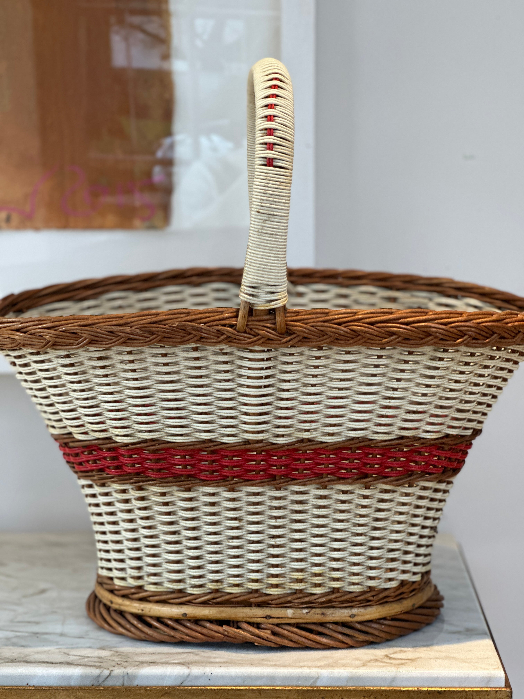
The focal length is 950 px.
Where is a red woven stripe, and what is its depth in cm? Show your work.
Location: (267, 461)
Opposite edges: (68, 461), (462, 461)
Span in pixels = 462 − 68 = 394 px
True span ≈ 30.1 cm
Distance from the camera = focal length × true span / span in pixels = 950 × 30.1 / 394 = 72.6 cm
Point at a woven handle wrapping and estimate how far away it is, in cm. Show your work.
Location: (269, 184)
Opposite edges: (265, 307), (271, 58)
Span in pixels = √((271 − 265)² + (307 − 58)²) = 249 px
True span ≈ 17.8 cm
Distance from the camera = focal length × true span / span in pixels = 950 × 17.8 / 249 = 67.9 cm
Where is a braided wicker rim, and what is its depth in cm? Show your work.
Location: (265, 632)
Opposite edges: (89, 615), (432, 621)
Span in pixels = √((432 − 89)² + (621 − 615)²) = 343 px
True span ≈ 27.2 cm
Distance from the camera = focal length × true span / span in pixels = 950 × 27.2 / 343 = 75.3 cm
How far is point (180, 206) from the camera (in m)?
1.029
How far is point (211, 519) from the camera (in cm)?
73.8
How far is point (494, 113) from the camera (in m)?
1.043
